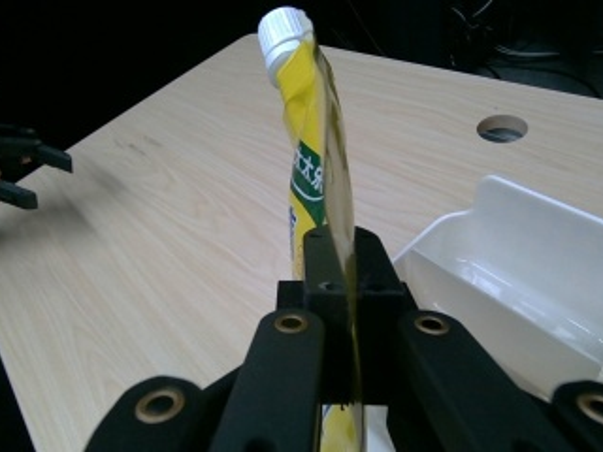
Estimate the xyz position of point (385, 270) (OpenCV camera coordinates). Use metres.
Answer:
(0.017, 0.009, 0.084)

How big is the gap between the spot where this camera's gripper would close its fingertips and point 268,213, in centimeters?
32.8

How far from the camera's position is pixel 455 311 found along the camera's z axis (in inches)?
11.40

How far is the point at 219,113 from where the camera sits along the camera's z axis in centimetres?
61.2

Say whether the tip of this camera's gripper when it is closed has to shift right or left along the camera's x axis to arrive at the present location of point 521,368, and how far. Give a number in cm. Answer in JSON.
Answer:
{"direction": "right", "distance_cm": 13.4}

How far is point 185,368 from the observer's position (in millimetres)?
339

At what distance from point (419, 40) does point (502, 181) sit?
1.408 m

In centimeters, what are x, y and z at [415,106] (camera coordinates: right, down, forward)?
(13.9, -14.6, 50.1)

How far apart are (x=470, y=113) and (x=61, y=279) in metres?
0.498

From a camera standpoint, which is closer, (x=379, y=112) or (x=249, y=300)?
(x=249, y=300)

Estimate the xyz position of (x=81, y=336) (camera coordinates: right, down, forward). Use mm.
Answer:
(-212, 107, 391)

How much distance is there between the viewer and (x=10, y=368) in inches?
15.22

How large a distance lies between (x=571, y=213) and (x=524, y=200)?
0.092 ft

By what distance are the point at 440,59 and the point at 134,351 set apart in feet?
4.888

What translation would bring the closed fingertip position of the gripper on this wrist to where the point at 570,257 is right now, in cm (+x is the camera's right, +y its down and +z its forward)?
(16.1, 1.3, 14.6)

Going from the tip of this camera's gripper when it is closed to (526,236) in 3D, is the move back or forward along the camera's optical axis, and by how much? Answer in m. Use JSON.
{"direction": "forward", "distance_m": 0.162}

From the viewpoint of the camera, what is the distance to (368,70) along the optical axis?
1.918 feet

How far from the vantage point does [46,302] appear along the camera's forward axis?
0.436m

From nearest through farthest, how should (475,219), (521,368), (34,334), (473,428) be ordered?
(473,428) < (521,368) < (475,219) < (34,334)

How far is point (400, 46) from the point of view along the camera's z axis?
1536 mm

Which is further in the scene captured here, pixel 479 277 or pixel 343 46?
pixel 343 46

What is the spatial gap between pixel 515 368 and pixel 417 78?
39.7 centimetres

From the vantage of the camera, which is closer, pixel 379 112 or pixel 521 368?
pixel 521 368

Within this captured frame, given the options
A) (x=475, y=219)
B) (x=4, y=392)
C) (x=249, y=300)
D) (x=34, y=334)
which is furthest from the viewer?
(x=4, y=392)

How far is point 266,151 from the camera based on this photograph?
0.514 meters

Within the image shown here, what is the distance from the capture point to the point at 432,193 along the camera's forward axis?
15.73 inches

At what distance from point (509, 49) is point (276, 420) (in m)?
1.954
